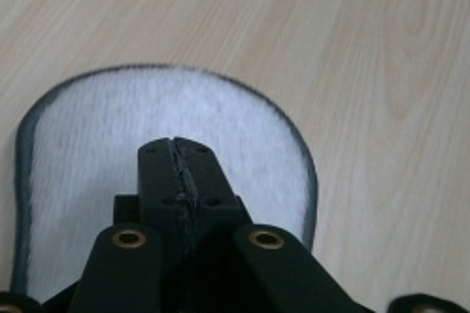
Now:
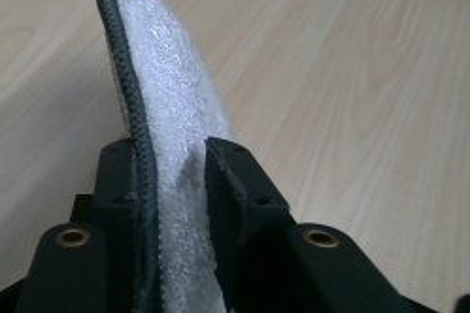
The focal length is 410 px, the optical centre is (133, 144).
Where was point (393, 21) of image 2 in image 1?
[417, 6]
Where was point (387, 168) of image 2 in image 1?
[422, 249]
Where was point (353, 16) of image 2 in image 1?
[362, 6]
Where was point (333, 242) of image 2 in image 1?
on the gripper
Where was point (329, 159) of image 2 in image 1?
[337, 250]
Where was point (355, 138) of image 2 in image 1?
[374, 207]
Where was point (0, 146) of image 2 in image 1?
out of view
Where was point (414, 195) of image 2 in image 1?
[462, 287]
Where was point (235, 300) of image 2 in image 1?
on the gripper
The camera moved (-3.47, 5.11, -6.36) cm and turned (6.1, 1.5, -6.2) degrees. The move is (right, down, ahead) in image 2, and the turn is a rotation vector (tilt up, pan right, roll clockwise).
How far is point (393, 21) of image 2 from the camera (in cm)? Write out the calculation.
Match in image 1: (417, 6)
Lens distortion: small
With the camera's turn undone = (417, 6) rotated by (-6.1, -1.5, 6.2) degrees = (405, 84)
Shift in y = 84 − 21 = 63 px
Pixels from centre = 84 − 144 = -60 px
Depth = (focal length × move down − pixels from centre × move ahead) / shift = (410 × 5.11 − (-60) × (-6.36)) / 63 = (2095.1 − 381.6) / 63 = 1713.5 / 63 = 27.2 cm
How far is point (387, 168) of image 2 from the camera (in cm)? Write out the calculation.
Match in image 1: (422, 249)
Lens distortion: small
With the camera's turn undone = (422, 249) rotated by (-6.1, -1.5, 6.2) degrees = (401, 326)
Shift in y = 326 − 168 = 158 px
Pixels from centre = 326 − 144 = 182 px
Depth = (focal length × move down − pixels from centre × move ahead) / shift = (410 × 5.11 − 182 × (-6.36)) / 158 = (2095.1 − (-1157.52)) / 158 = 3252.62 / 158 = 20.6 cm
